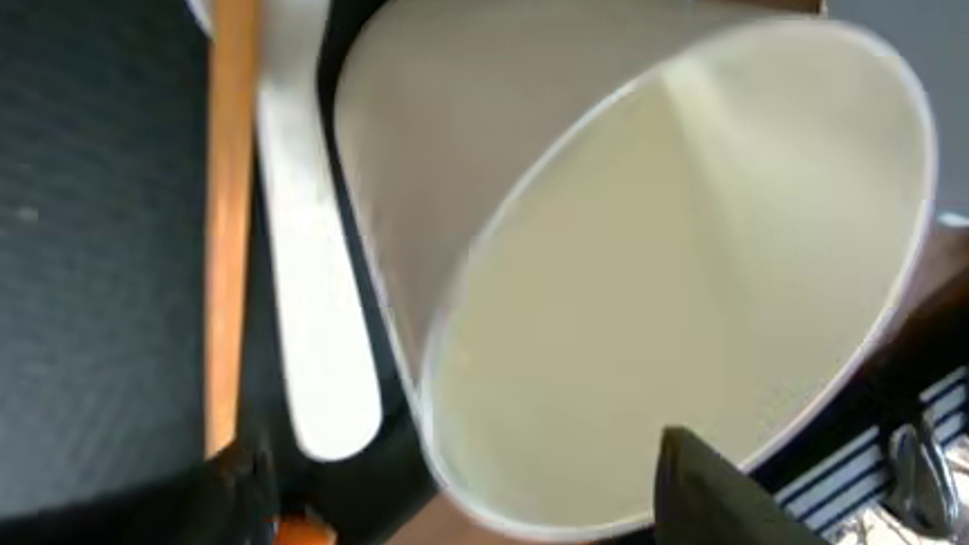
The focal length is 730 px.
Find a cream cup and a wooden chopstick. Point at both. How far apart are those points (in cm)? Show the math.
Cream cup: pixel (651, 254), depth ~ 13.3 cm
Wooden chopstick: pixel (229, 142), depth ~ 13.4 cm
Gap across the image ~ 8.0 cm
Depth gap = 13.4 - 13.3 = 0.1 cm
Distance = sqrt(gap across the image**2 + depth gap**2) = sqrt(8.0**2 + 0.1**2) = 8.0 cm
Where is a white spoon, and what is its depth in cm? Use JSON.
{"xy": [301, 142], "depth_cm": 14.4}
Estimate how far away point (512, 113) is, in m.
0.087
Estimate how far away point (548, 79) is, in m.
0.087
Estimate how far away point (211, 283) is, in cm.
15.2
